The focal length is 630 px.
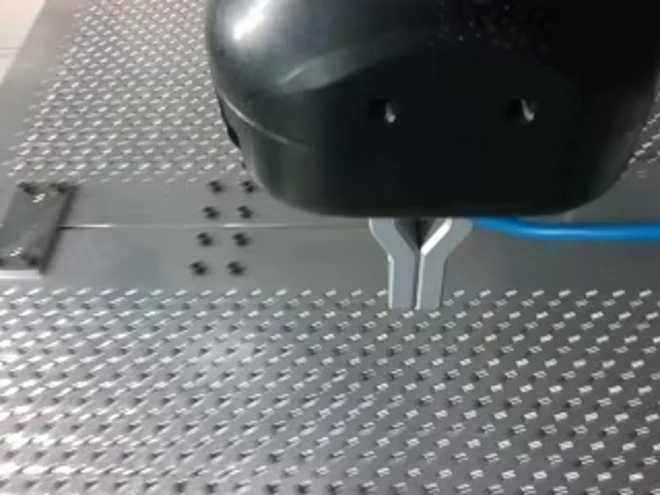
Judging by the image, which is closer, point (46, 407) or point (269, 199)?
point (46, 407)

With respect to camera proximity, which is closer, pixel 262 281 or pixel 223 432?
pixel 223 432

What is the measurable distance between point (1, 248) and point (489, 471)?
430 millimetres

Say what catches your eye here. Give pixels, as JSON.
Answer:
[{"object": "cable", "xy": [628, 232]}]

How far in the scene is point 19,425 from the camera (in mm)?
451

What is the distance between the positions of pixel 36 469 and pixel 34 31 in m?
0.522

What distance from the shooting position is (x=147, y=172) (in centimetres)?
59.2

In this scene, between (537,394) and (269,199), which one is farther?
(269,199)

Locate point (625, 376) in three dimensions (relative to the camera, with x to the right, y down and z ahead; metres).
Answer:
(0.207, 0.090, 0.426)

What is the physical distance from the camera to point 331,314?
18.94 inches

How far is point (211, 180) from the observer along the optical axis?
578 mm

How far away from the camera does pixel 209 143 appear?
24.01 inches

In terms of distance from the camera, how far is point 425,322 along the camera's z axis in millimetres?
467

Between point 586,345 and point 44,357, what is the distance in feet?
1.315

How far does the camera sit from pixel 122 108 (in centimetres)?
65.0

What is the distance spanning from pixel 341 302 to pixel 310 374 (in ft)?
0.210

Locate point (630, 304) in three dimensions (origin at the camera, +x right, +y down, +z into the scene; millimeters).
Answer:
(227, 43, 461)

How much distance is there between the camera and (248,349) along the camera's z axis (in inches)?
18.44
